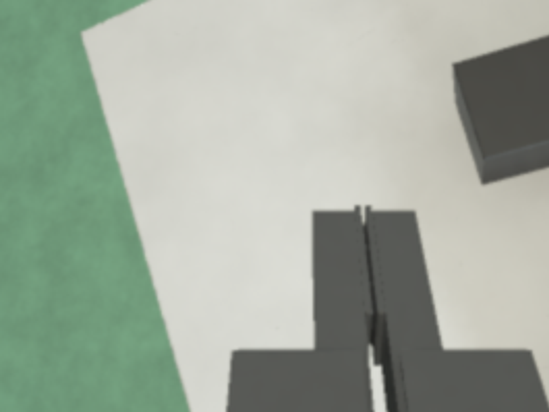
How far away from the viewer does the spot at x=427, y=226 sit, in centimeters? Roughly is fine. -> ~42 centimeters
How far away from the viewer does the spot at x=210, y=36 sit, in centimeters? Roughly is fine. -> ~47 centimeters
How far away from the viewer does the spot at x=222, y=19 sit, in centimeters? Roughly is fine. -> ~47 centimeters
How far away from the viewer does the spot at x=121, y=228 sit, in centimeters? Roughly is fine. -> ~131 centimeters
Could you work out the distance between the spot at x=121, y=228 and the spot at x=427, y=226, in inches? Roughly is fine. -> ~38 inches
